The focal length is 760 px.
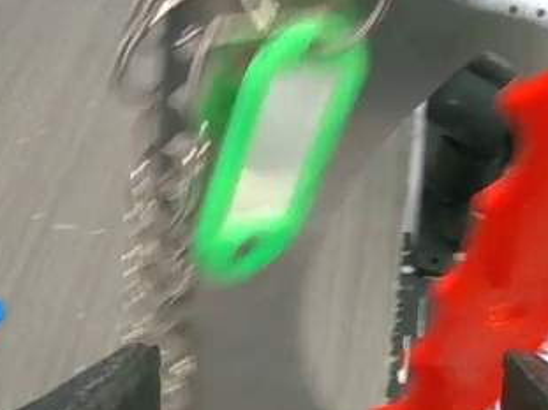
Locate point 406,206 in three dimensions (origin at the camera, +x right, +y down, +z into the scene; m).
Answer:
(0.114, 0.002, 0.647)

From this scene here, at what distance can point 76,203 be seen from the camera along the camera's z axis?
632mm

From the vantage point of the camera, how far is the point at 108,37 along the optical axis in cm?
77.6

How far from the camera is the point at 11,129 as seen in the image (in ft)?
2.246

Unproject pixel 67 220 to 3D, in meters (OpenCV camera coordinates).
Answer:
(-0.162, 0.014, 0.619)

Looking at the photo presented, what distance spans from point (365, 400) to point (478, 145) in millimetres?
210

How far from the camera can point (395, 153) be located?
0.687 m

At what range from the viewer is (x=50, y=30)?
77.5cm

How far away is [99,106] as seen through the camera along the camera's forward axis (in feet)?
2.325

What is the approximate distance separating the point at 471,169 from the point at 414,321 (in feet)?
0.446

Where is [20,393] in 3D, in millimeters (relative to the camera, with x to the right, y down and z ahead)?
(-170, 127, 519)

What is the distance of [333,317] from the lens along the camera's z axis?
0.569m

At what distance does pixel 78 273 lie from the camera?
0.587m

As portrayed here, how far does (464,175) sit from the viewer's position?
61.8cm
